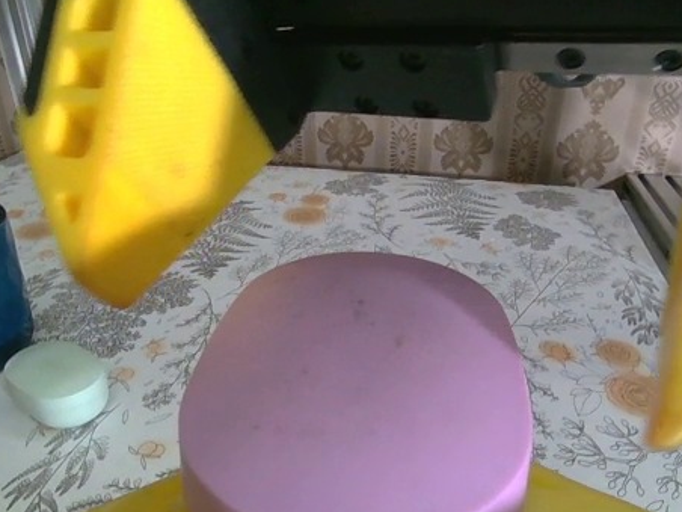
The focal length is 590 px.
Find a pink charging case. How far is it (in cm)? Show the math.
Position in the image: (356, 422)
Edges: (181, 445), (531, 445)
Size in the image = 531 - 181 = 350 px
Actual size ≈ 3.6 cm
Depth = focal length × actual size / size in the image = 590 × 3.6 / 350 = 6.1 cm
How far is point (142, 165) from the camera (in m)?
0.109
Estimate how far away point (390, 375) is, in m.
0.068
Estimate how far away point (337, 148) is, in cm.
71.9
